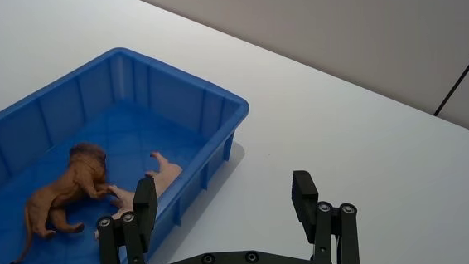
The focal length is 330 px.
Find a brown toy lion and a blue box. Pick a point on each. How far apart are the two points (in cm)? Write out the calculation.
Brown toy lion: at (84, 177), depth: about 28.6 cm
Blue box: at (127, 102), depth: about 41.5 cm
Gap in the image plane: about 6.5 cm
Depth gap = 41.5 - 28.6 = 12.9 cm
Total distance = sqrt(gap in the image plane^2 + depth gap^2) = sqrt(6.5^2 + 12.9^2) = 14.4 cm
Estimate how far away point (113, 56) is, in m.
0.379
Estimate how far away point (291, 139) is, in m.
0.399
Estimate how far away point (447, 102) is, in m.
0.460
